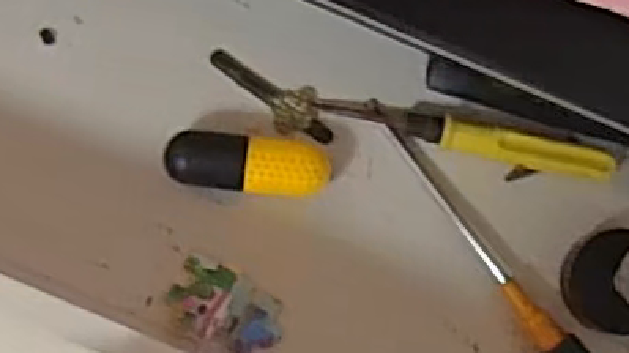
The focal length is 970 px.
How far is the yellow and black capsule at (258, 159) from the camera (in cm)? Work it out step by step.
Edge pixels: (163, 158), (333, 170)
Physical span ~ 9.2 cm
Span in pixels = sqrt((333 - 163)**2 + (170 - 158)**2) = 170 px
Distance from the camera = focal length * physical span / span in pixels = 970 * 9.2 / 170 = 52.5 cm
